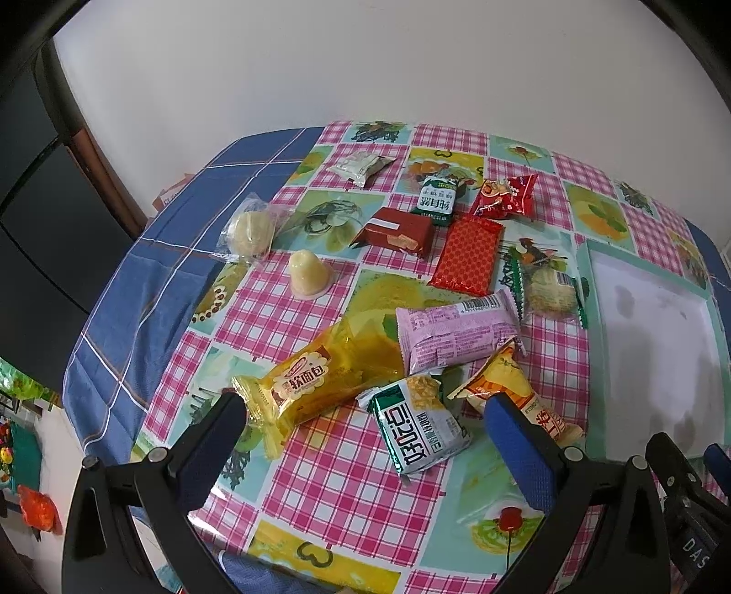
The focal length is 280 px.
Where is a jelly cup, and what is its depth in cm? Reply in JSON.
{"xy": [308, 274], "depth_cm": 25.9}
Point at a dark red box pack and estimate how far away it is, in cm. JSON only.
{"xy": [398, 230], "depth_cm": 27.3}
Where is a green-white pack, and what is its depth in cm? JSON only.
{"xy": [413, 427], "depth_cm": 17.5}
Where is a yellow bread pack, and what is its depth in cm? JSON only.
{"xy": [315, 382], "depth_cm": 18.0}
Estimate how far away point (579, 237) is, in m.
0.273
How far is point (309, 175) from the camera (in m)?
0.391
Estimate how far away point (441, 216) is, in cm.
29.2
